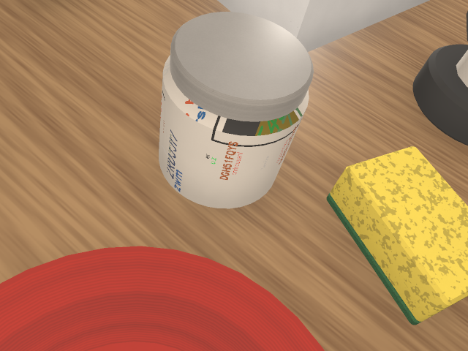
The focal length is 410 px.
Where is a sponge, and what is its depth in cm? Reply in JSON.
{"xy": [407, 229], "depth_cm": 23.9}
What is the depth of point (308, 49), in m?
0.39
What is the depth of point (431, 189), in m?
0.26
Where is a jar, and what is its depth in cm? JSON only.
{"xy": [230, 107], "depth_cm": 19.7}
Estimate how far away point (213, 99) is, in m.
0.20
